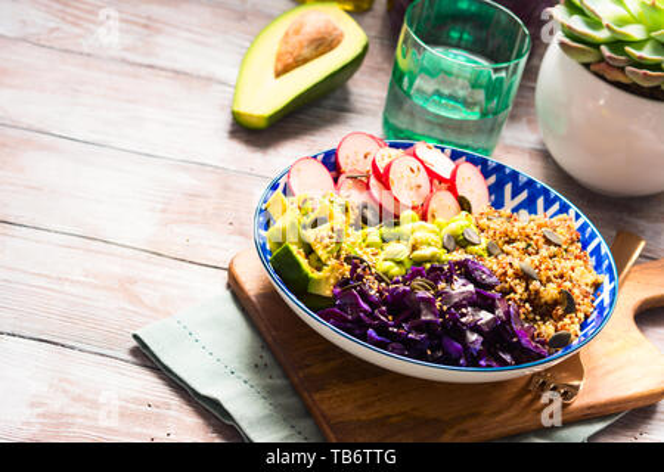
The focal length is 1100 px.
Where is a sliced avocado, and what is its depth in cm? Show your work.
Location: (291, 269)
Edges: (279, 248), (306, 291)
Apparent size = sqrt((306 - 279)^2 + (291 - 248)^2) = 51 px
Physical size ≈ 2.6 cm
Depth = focal length * physical size / apparent size = 1100 * 2.6 / 51 = 56.1 cm
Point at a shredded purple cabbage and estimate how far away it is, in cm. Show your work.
Location: (434, 314)
Edges: (334, 297), (543, 344)
Apparent size = sqrt((543 - 334)^2 + (344 - 297)^2) = 214 px
Physical size ≈ 11.0 cm
Depth = focal length * physical size / apparent size = 1100 * 11.0 / 214 = 56.5 cm
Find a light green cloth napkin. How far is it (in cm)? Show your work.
Location: (253, 375)
Edges: (133, 335), (593, 432)
Apparent size = sqrt((593 - 133)^2 + (432 - 335)^2) = 470 px
Physical size ≈ 25.4 cm
Depth = focal length * physical size / apparent size = 1100 * 25.4 / 470 = 59.4 cm
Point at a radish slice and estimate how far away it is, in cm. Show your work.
Location: (407, 180)
Edges: (397, 158), (419, 205)
Apparent size = sqrt((419 - 397)^2 + (205 - 158)^2) = 52 px
Physical size ≈ 3.0 cm
Depth = focal length * physical size / apparent size = 1100 * 3.0 / 52 = 63.5 cm
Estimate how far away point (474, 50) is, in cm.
79.1
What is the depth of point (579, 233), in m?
0.638
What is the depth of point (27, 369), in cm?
58.1
